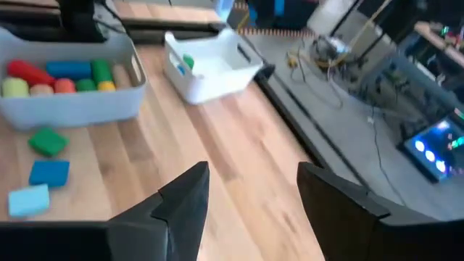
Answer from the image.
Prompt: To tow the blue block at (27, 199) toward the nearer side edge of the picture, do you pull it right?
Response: no

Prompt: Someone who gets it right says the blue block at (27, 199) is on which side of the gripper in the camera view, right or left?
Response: left

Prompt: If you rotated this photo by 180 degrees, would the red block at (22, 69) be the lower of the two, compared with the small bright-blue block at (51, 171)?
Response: yes

